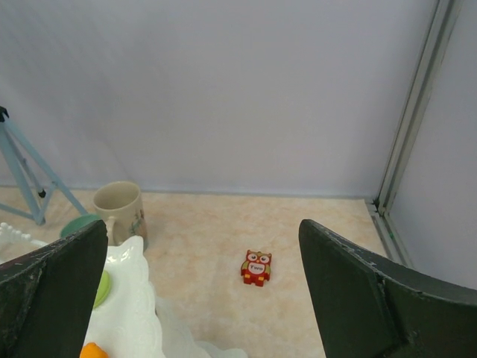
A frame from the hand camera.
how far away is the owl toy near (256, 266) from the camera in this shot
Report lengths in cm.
The camera is 60.8 centimetres from the owl toy near (256, 266).
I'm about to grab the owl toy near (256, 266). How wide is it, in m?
Just about 0.054 metres.
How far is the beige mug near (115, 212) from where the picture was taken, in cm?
Maybe 58.1 centimetres.
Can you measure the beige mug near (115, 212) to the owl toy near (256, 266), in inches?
Approximately 11.0 inches.
